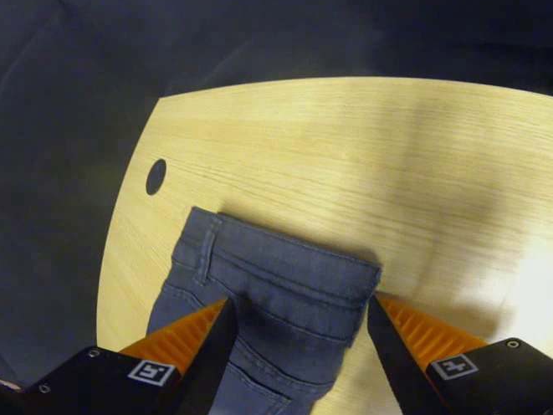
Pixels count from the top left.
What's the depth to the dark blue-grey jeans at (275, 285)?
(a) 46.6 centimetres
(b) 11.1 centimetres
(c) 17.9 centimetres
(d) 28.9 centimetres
c
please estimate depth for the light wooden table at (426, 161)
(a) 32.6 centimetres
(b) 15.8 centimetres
b
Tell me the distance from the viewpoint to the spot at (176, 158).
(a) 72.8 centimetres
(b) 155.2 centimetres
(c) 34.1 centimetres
c
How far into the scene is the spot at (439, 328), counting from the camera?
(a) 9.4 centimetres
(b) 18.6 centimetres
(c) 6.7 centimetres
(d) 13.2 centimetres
a
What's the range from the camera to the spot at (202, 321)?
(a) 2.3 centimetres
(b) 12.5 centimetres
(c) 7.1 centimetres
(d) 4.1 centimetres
b
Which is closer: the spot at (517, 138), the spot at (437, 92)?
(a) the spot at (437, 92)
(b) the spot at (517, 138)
b
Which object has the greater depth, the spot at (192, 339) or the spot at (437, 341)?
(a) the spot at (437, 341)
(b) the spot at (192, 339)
b
